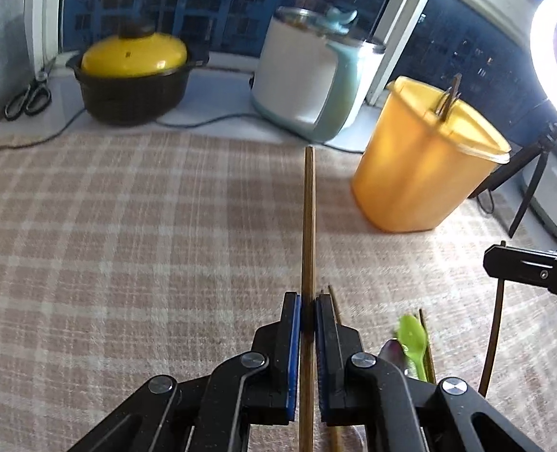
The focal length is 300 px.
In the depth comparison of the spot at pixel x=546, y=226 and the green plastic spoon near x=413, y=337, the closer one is the green plastic spoon near x=413, y=337.
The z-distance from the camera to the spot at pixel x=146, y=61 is 27.7 cm.
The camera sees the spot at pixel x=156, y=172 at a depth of 28.7 cm.
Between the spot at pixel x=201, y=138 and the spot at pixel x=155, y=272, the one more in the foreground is the spot at pixel x=155, y=272.
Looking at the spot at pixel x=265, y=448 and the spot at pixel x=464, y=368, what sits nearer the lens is the spot at pixel x=265, y=448.
